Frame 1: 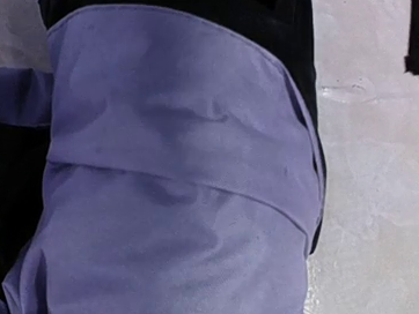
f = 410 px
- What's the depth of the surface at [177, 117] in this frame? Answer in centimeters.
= 6.7
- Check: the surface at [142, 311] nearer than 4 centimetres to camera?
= nope
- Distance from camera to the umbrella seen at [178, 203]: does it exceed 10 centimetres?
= nope
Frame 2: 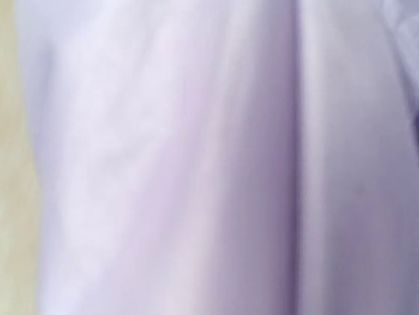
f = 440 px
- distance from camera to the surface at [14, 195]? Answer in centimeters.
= 32.4
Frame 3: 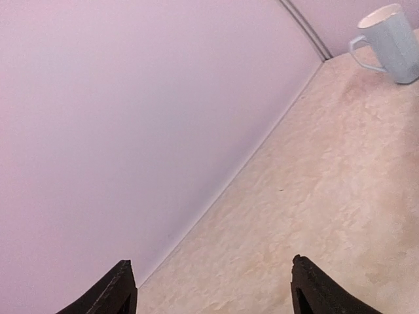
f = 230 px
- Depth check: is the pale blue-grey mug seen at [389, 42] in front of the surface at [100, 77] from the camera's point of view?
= yep
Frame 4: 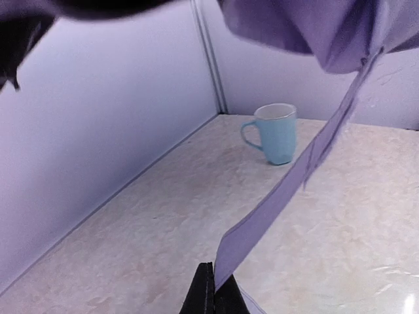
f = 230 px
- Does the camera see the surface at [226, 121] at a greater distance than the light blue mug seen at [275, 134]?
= yep
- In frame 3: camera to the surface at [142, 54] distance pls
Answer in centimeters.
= 44.3
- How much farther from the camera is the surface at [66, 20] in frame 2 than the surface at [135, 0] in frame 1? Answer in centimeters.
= 31.4
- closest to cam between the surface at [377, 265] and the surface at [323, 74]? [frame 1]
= surface at [377, 265]
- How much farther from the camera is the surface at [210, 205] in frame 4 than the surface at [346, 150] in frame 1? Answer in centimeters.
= 28.0
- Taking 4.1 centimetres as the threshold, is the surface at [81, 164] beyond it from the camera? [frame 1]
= yep
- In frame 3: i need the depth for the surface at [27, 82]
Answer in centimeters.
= 34.9
